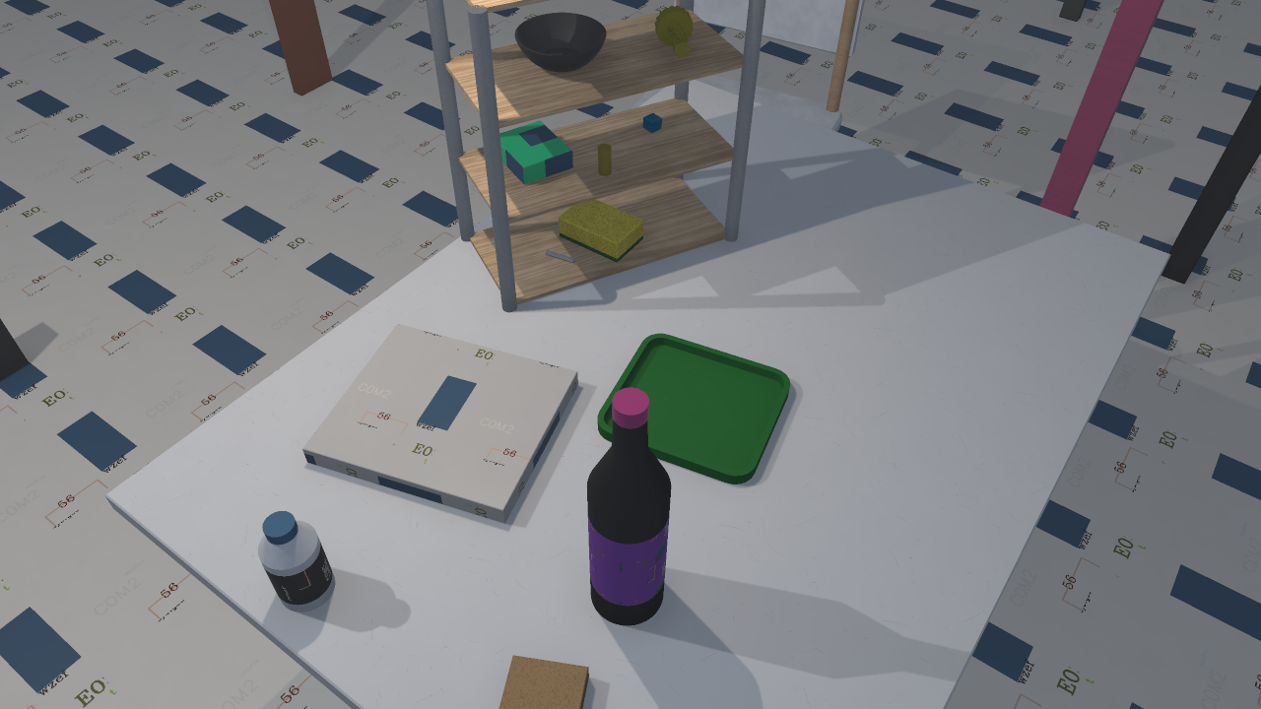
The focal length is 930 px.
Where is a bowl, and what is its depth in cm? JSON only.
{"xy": [561, 40], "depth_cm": 119.6}
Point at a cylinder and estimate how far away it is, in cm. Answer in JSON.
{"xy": [604, 160], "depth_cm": 122.7}
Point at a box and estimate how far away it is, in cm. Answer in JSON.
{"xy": [534, 153], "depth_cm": 123.2}
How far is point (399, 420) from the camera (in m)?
1.099
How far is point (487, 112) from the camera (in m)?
1.050
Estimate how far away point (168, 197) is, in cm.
260.5
